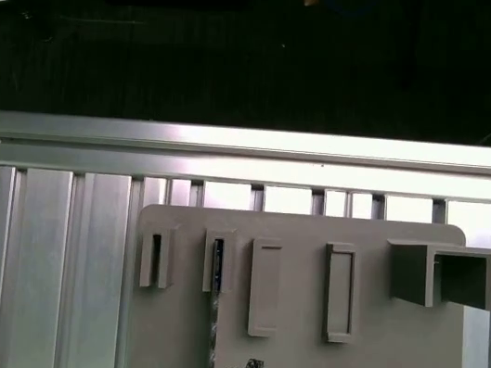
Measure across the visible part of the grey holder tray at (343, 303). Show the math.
True size ≈ 21.0 cm
Edges: (130, 311), (462, 329)
Size in the image = √((462 - 130)² + (329 - 311)²) = 332 px
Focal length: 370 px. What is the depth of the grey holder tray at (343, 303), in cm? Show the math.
Distance from the camera = focal length · true size / size in the image = 370 · 21.0 / 332 = 23.4 cm
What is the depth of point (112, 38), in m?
1.068
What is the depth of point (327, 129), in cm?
104.8
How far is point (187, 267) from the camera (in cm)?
23.3
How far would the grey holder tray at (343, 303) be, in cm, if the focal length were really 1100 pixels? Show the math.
Distance from the camera = focal length · true size / size in the image = 1100 · 21.0 / 332 = 69.6 cm
